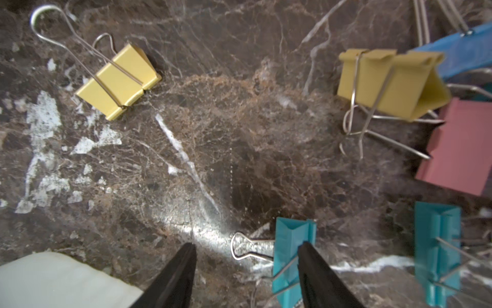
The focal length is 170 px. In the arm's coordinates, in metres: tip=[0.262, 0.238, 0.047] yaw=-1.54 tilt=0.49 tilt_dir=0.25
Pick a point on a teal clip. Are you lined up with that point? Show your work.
Teal clip: pixel (438, 218)
Spot straight below the gripper: (250, 226)
Offset right in the image ≈ 0.111 m
Offset up in the image ≈ 0.017 m
Image right, in the arm's axes = (cos(yaw), sin(yaw)) = (cos(-1.54), sin(-1.54)) = (0.031, -1.000)
Image up, in the arm's axes = (-sin(yaw), cos(yaw)) = (1.000, 0.031)
Move = offset right * image right + offset up * image up = 0.111 * (0.031, -1.000) + 0.017 * (1.000, 0.031) = (0.020, -0.110) m
Goal = tip + move = (0.262, 0.238) + (0.020, -0.110) = (0.282, 0.128) m
Length of the move = sqrt(0.020^2 + (-0.110)^2) = 0.112 m
Lined up (within 0.02 m)? 0.112 >= 0.02, so no
